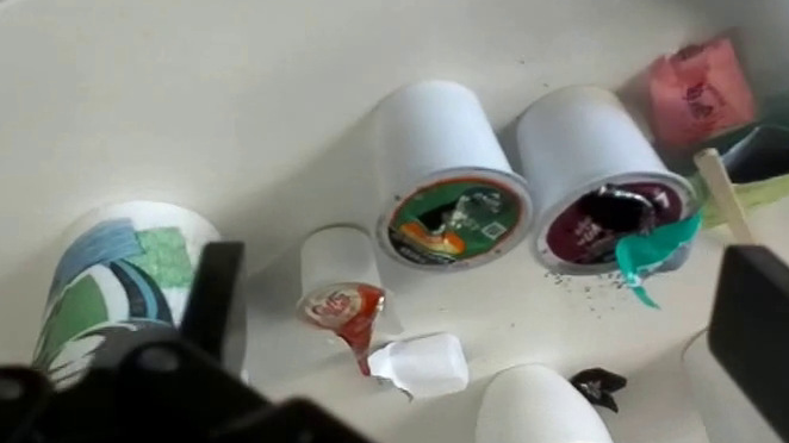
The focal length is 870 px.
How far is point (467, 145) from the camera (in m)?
0.250
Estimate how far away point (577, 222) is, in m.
0.269
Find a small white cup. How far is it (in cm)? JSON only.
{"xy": [540, 428], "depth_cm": 38.8}
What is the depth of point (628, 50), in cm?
27.3
